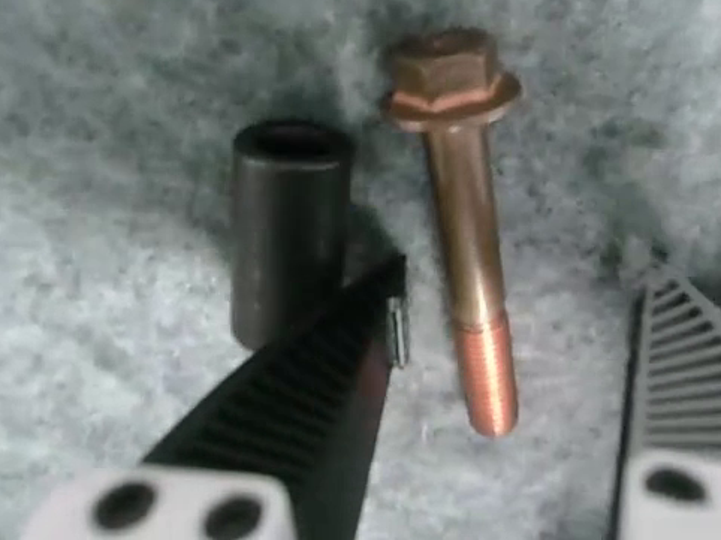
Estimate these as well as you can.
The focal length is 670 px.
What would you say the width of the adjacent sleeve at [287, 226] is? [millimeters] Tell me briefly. To fit around the adjacent sleeve at [287, 226], the fingers should spread 17 mm.
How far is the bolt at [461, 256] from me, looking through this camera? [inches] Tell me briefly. Seen from the camera, the bolt at [461, 256] lies at a depth of 4.3 in.
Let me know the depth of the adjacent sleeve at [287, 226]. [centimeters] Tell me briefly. From where the picture was taken, the adjacent sleeve at [287, 226] is about 9.9 cm away.
